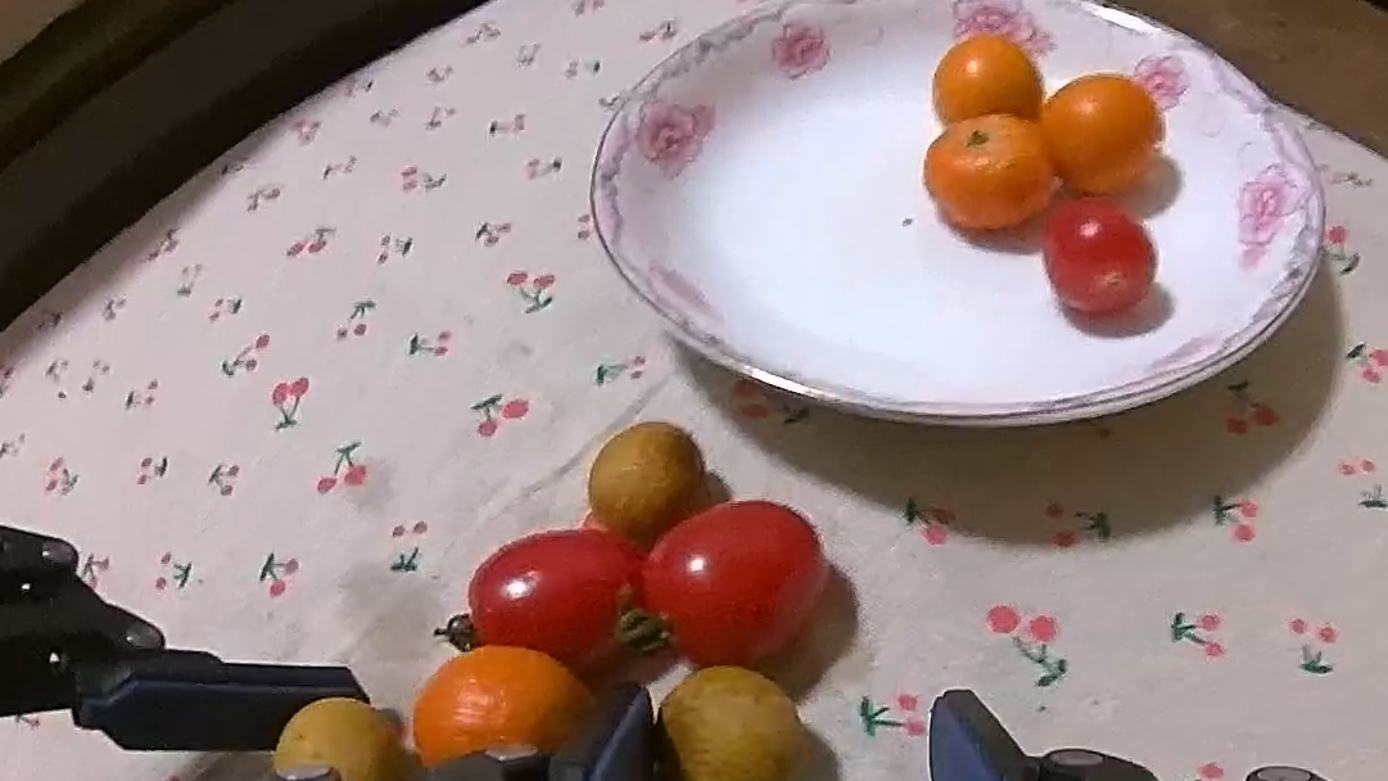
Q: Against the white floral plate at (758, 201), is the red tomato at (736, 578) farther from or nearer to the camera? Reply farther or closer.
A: closer
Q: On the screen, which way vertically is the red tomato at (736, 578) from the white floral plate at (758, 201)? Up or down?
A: down
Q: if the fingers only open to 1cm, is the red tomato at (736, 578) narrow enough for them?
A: no
